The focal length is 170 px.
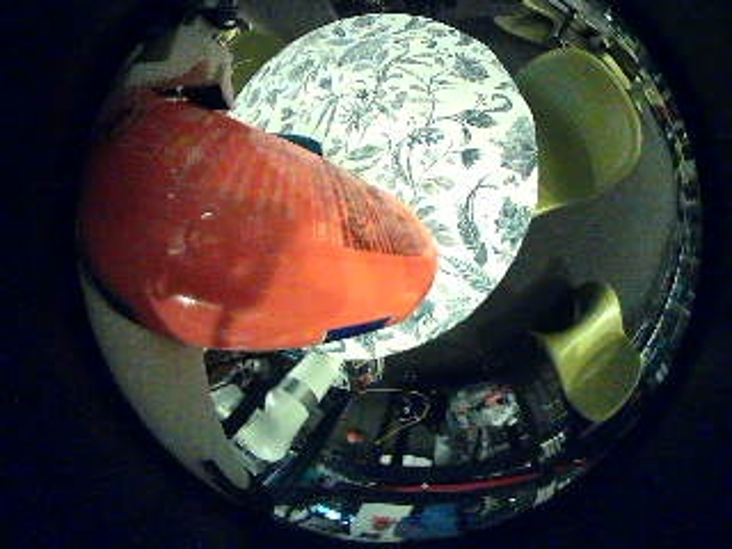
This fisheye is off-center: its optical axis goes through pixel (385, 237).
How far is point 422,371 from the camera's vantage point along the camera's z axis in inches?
44.72

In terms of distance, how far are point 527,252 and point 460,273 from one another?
1107 millimetres

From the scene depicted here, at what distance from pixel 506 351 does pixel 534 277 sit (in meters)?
0.616

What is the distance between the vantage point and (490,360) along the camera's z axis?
1.015 m

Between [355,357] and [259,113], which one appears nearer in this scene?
[355,357]

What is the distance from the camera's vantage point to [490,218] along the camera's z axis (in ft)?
0.802

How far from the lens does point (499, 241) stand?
24.2 cm

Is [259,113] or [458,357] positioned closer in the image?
[259,113]

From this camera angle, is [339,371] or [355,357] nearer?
[355,357]

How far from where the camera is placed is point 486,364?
3.353 feet

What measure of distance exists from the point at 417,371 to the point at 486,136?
1.602 m

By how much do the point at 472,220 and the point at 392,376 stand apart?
5.148ft

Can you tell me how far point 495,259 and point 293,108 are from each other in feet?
1.708

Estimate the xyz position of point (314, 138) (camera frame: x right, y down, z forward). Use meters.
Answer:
(-0.152, -0.184, 0.306)

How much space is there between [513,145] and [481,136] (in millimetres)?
58

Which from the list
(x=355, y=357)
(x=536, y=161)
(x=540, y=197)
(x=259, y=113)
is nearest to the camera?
(x=536, y=161)

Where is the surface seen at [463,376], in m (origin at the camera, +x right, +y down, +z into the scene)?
(0.598, 1.195, 1.054)

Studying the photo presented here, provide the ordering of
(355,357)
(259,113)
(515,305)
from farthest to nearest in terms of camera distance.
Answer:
(515,305)
(259,113)
(355,357)

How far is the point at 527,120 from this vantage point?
218 mm

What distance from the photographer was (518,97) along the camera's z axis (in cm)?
21.7

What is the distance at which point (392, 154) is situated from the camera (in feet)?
0.899

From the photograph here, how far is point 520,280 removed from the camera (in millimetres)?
989

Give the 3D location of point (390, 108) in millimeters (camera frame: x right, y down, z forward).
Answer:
(0, -218, 271)
